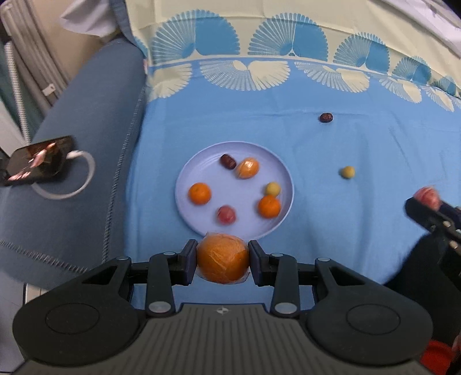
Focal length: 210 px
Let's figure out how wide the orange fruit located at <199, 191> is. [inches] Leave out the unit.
1.5
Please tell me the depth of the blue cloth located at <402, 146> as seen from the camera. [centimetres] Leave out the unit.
40.1
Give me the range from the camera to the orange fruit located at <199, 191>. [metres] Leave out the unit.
0.348
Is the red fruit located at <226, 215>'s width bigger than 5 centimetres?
No.
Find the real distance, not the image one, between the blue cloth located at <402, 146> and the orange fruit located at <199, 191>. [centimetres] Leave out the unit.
51.8
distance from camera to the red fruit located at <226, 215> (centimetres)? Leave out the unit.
32.9
